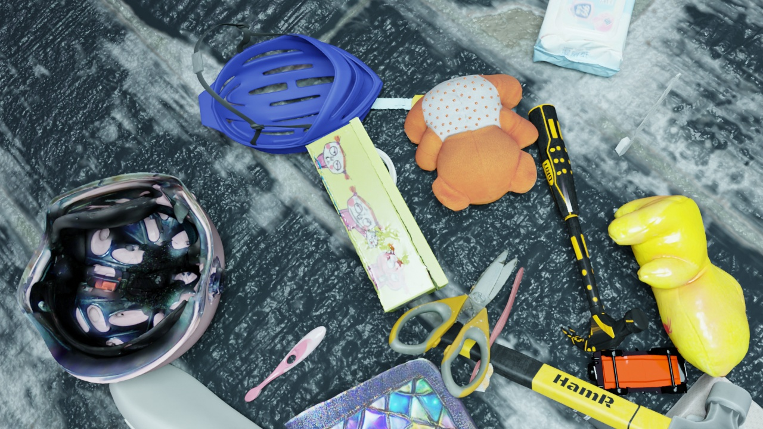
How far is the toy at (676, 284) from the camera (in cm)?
59.7
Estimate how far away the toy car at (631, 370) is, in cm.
62.3
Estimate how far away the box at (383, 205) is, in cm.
66.8
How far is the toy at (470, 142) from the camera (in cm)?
70.1
